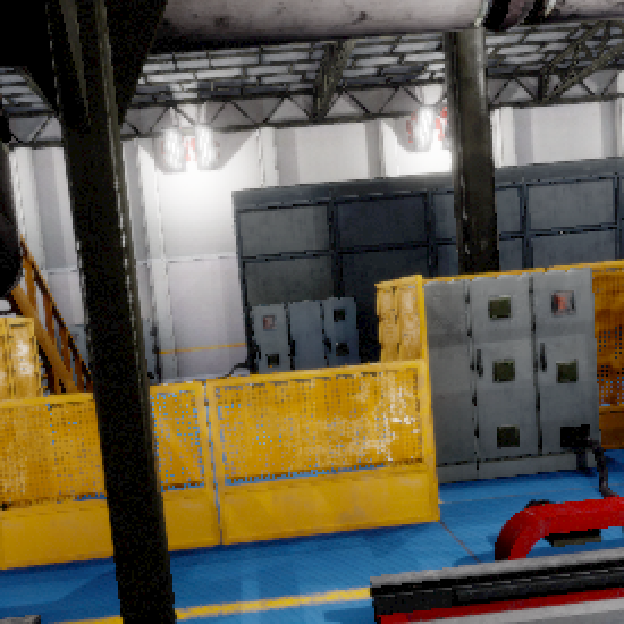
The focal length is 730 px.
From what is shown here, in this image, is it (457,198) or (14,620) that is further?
(457,198)

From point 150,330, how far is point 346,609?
19.8 metres

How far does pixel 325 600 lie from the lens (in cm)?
494

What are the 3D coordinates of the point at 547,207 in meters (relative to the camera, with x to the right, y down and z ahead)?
(4.88, -2.07, 15.64)

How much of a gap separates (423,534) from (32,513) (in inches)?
136

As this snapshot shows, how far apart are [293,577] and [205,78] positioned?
1963 cm

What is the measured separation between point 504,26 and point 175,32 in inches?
57.0

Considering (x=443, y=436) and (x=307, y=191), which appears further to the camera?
(x=307, y=191)

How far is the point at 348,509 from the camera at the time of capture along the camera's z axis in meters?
6.51

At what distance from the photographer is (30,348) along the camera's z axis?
26.4ft

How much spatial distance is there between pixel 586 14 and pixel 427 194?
12.0 m

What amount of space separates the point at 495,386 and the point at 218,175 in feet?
59.5

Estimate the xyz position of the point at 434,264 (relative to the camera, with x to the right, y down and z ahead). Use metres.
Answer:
(2.51, -0.90, 15.34)

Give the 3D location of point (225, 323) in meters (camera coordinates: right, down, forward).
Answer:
(-2.95, 0.49, 24.49)

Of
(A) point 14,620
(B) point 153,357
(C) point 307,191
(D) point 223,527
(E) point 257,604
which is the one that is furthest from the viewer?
(B) point 153,357

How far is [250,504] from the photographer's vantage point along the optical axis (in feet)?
21.1

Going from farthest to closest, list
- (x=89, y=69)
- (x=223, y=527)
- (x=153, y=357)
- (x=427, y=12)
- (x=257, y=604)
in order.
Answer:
(x=153, y=357) → (x=223, y=527) → (x=257, y=604) → (x=427, y=12) → (x=89, y=69)

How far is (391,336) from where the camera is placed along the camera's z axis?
8.04 m

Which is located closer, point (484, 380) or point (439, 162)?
point (484, 380)

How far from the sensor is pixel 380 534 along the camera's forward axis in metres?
6.31

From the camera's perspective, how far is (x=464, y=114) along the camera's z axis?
9.57 meters

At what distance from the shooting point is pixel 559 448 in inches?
315

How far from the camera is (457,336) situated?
7887 mm
